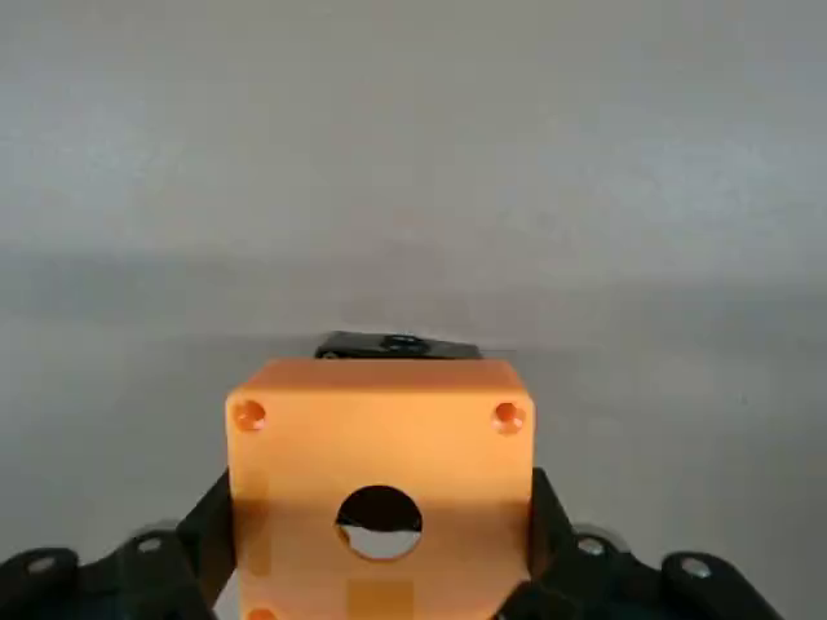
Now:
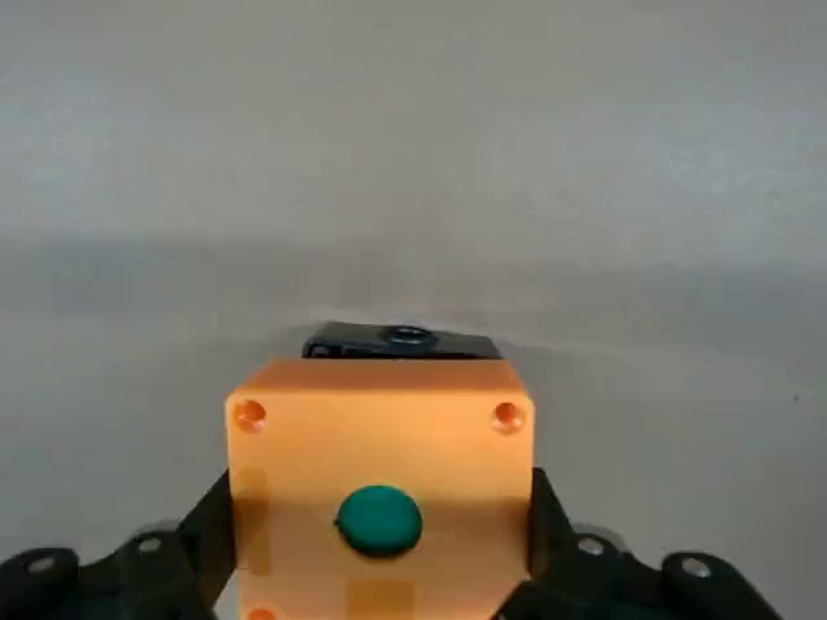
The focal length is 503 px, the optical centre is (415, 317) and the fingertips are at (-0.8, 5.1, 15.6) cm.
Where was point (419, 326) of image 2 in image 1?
[413, 335]
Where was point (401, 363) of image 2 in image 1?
[402, 363]
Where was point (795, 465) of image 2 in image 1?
[749, 462]
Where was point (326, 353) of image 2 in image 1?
[333, 359]
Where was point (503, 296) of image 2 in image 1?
[490, 308]
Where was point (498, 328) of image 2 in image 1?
[486, 336]
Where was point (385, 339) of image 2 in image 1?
[385, 346]
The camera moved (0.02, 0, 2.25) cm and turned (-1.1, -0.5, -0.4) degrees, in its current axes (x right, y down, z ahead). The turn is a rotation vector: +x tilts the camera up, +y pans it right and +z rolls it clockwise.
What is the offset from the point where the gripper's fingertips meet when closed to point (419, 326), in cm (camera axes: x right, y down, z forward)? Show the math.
Match in image 1: (413, 335)
Lens distortion: small
Corrected for the turn = (413, 335) rotated by (1.1, 0.5, 0.4) degrees = (417, 325)
Shift in x = 417 − 419 = -2 px, too small to triangulate
Depth ≈ 19.7 cm
Right of the camera = (x − centre x) × depth ÷ focal length = (419 − 415) × 19.7 ÷ 503 = 0.2 cm
Down from the camera = (y − centre y) × depth ÷ focal length = (326 − 317) × 19.7 ÷ 503 = 0.4 cm
Offset = (right, down, depth) − fingertips = (0.2, 0.4, 19.7) − (-0.8, 5.1, 15.6) = (1.0, -4.7, 4.1) cm
Would the fingertips close on that exact spot? no
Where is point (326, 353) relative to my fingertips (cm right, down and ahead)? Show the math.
Match in image 1: (333, 359)
Lens distortion: small
Corrected for the turn = (333, 359) rotated by (1.1, 0.5, 0.4) degrees = (337, 349)
Shift in x = 337 − 326 = 11 px
Pixels from centre = 337 − 415 = -78 px
Depth = (focal length × move right − pixels from centre × move ahead) ÷ shift = (503 × 0.02 − (-78) × 2.25) ÷ 11 = (10.06 − (-175.5)) ÷ 11 = 185.56 ÷ 11 = 16.9 cm
Right of the camera = (x − centre x) × depth ÷ focal length = (326 − 415) × 16.9 ÷ 503 = -3.0 cm
Down from the camera = (y − centre y) × depth ÷ focal length = (353 − 317) × 16.9 ÷ 503 = 1.2 cm
Offset = (right, down, depth) − fingertips = (-3.0, 1.2, 16.9) − (-0.8, 5.1, 15.6) = (-2.2, -3.9, 1.3) cm
Would the fingertips close on that exact spot? no
